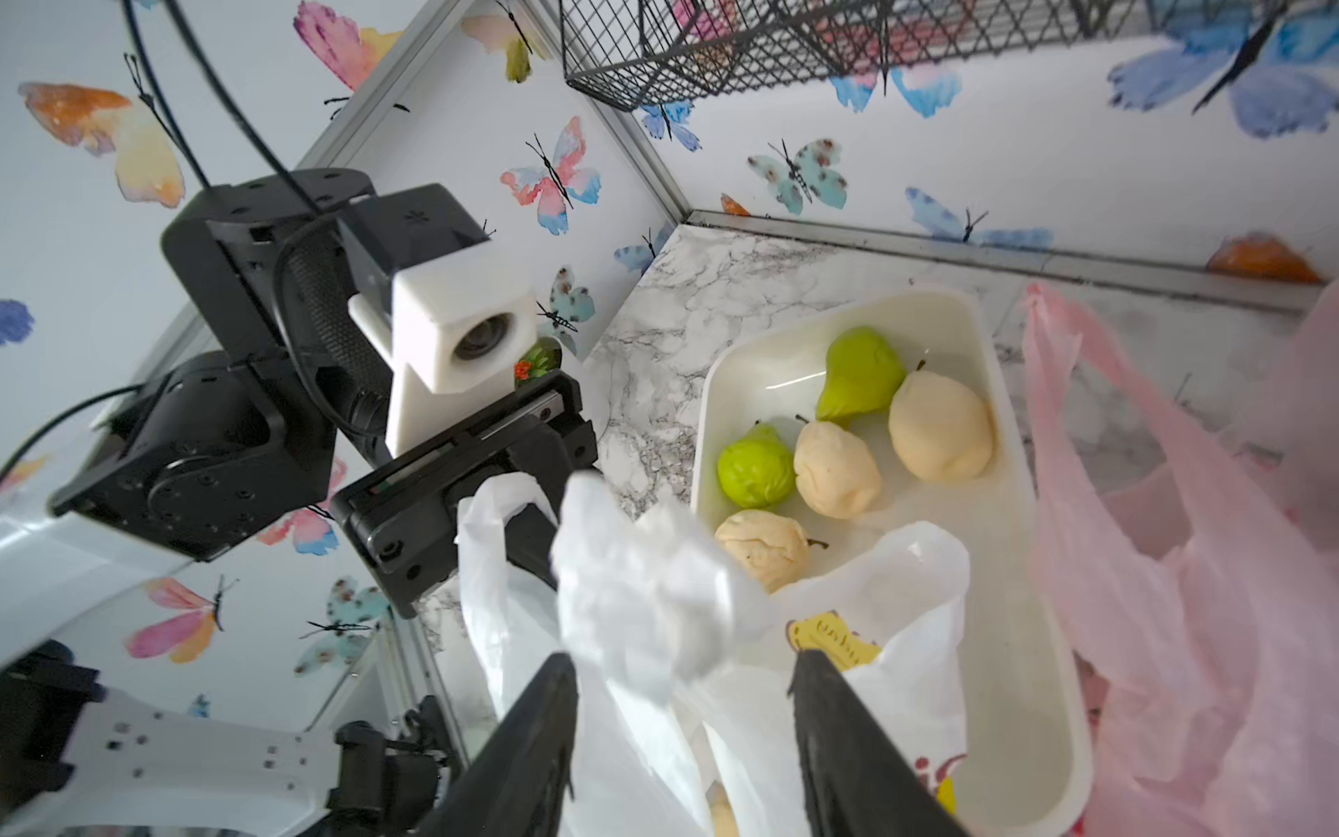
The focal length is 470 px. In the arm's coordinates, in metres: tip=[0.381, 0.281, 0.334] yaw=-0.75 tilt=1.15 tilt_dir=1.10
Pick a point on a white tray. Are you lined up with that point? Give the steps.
White tray: pixel (1012, 653)
Where the gripper would land if it went straight down: (920, 745)
Gap right in the image ≈ 0.070 m
Gap up in the image ≈ 0.048 m
Image right, in the arm's axes = (cos(yaw), sin(yaw)) = (cos(-0.75), sin(-0.75)) = (0.732, -0.682)
Image up, in the arm's axes = (-sin(yaw), cos(yaw)) = (0.682, 0.732)
Move = gap right × image right + gap up × image up = 0.070 × (0.732, -0.682) + 0.048 × (0.682, 0.732) = (0.084, -0.013) m
New position = tip + move = (0.381, 0.281) + (0.084, -0.013) = (0.465, 0.268) m
Distance to move = √(0.084² + (-0.013)²) = 0.085 m
Lined up (within 0.02 m)? 0.085 ≥ 0.02, so no
